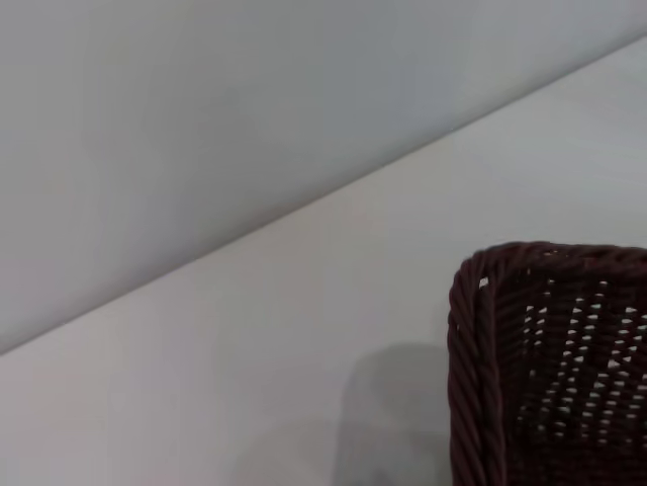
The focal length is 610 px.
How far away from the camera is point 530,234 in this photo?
425mm

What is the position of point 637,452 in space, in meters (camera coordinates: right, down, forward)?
(0.161, 0.104, 0.313)

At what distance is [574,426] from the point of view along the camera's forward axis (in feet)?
1.032

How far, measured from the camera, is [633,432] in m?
0.311

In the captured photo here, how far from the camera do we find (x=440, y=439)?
0.317m

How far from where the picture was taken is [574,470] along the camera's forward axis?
0.307 m

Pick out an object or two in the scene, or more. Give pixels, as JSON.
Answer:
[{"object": "basket", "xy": [567, 374]}]

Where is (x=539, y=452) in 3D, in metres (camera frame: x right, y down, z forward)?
(0.112, 0.104, 0.312)

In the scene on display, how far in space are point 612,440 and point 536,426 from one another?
37 millimetres

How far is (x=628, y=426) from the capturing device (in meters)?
0.310

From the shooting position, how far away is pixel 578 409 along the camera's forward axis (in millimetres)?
311

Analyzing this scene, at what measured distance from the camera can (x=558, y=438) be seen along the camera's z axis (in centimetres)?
31.7
